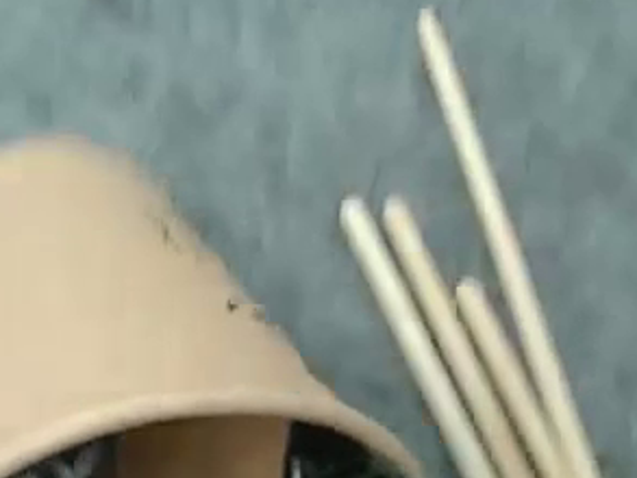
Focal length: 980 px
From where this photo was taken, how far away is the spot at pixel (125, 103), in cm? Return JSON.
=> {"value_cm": 23.4}
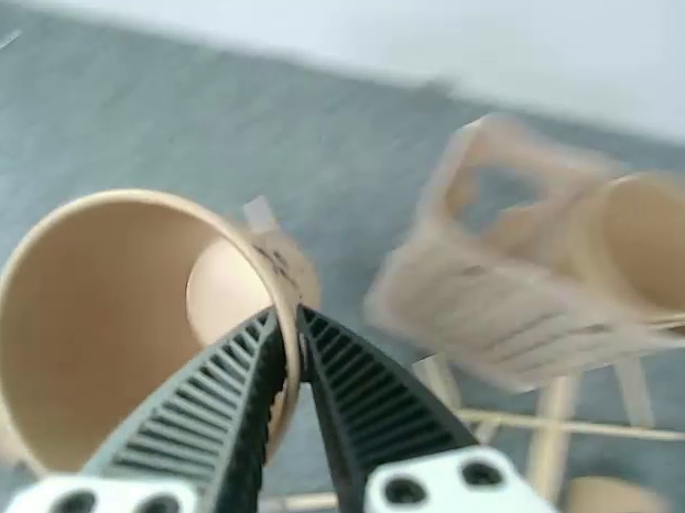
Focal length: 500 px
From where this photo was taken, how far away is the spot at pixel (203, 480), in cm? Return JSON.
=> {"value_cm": 7.9}
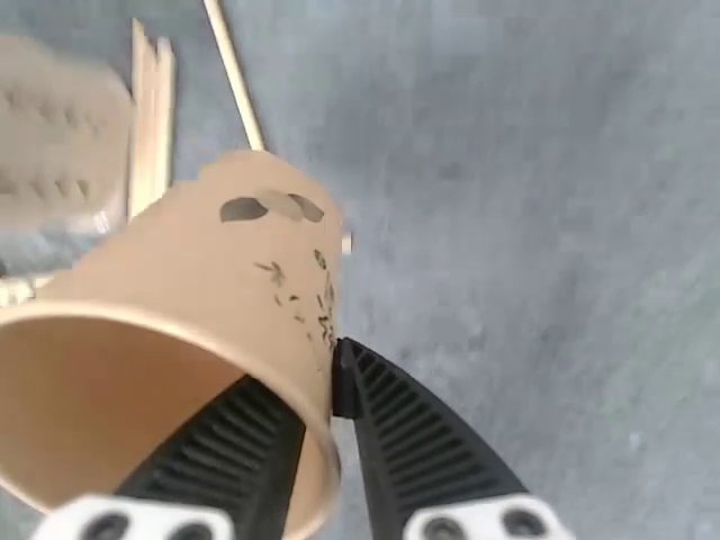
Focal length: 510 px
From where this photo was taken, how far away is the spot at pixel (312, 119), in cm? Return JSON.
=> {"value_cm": 24.3}
